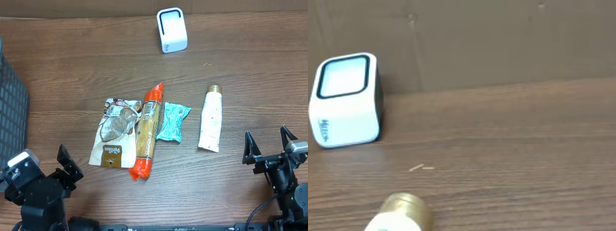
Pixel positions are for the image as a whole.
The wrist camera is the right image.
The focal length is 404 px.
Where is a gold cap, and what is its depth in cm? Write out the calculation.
Location: (409, 209)
Opposite edges: (388, 198), (433, 223)
Size in the image = sqrt((433 - 388)**2 + (223 - 198)**2) = 51 px
Actual size ~ 4.3 cm
Depth = focal length * actual size / size in the image = 404 * 4.3 / 51 = 34.1 cm
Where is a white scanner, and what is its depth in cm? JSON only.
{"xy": [345, 101], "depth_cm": 52.3}
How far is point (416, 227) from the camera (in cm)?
31.9
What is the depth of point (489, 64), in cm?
62.1
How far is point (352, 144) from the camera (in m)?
0.541
